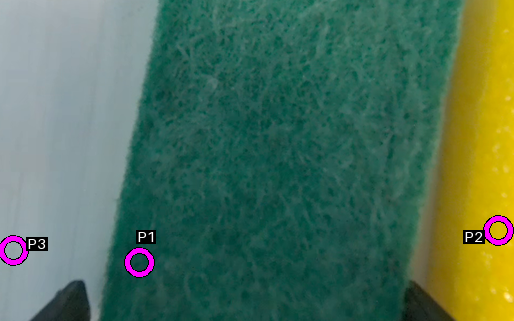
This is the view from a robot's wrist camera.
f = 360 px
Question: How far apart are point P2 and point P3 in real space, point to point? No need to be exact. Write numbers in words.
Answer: Twelve centimetres

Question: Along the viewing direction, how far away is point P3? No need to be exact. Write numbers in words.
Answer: Ten centimetres

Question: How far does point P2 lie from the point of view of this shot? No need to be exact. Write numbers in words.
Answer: Nine centimetres

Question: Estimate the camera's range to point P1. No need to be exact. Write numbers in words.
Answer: Nine centimetres

